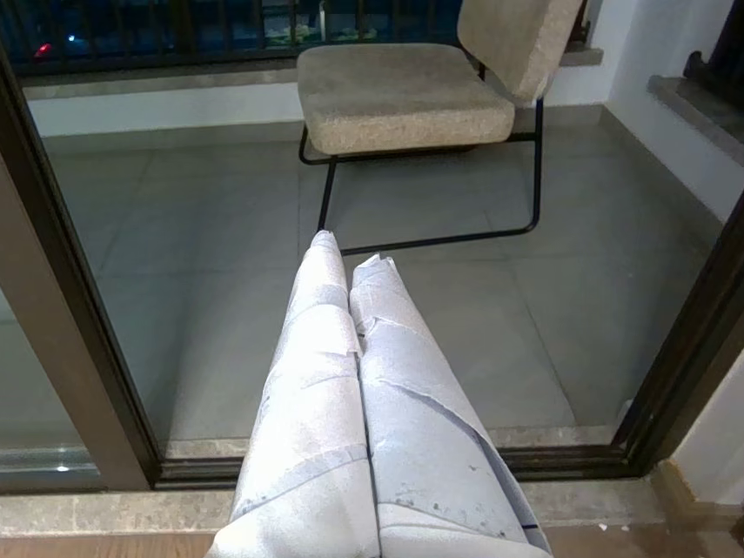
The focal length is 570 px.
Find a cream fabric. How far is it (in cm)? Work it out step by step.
Location: (396, 97)
Endpoints: (301, 102), (490, 88)
Span in pixels = √((490 - 301)² + (102 - 88)²) = 190 px
Real span ≈ 52.0 cm
Depth = focal length · real span / span in pixels = 570 · 52.0 / 190 = 156.0 cm
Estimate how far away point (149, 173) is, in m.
2.070
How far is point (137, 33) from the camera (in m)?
2.118
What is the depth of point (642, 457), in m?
1.054
